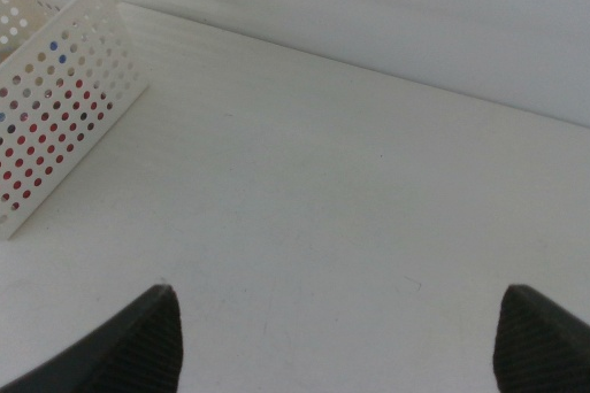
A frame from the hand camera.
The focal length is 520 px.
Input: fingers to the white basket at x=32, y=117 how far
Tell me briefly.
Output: About 0.445 m straight-line.
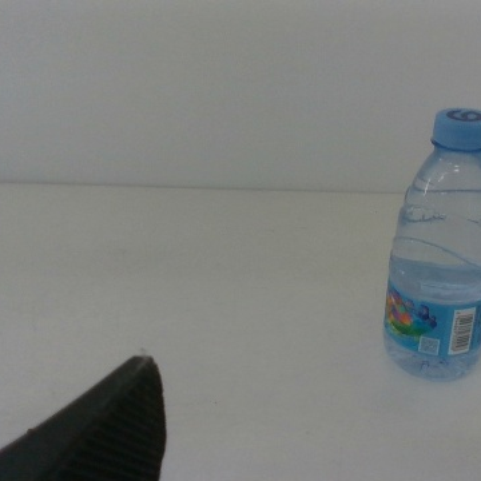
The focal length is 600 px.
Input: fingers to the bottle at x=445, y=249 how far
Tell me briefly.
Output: About 0.231 m straight-line.
